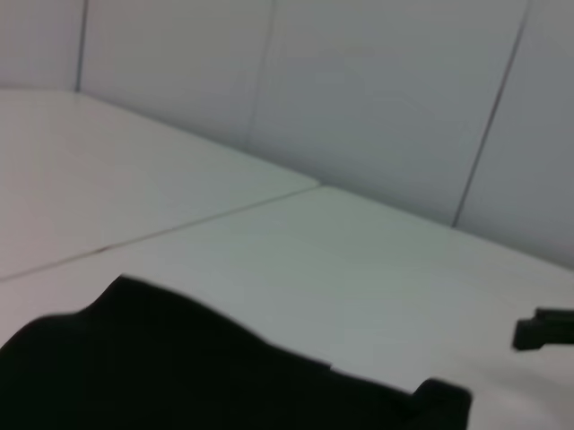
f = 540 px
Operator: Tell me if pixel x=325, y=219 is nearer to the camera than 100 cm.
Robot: Yep.
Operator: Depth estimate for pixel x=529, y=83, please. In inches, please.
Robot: 28.5 in.
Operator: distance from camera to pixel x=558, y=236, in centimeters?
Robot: 75.2 cm.
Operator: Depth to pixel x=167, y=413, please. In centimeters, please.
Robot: 30.2 cm.
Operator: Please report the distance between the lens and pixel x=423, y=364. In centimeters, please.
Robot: 41.8 cm.
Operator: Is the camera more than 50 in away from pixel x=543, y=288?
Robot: Nope.
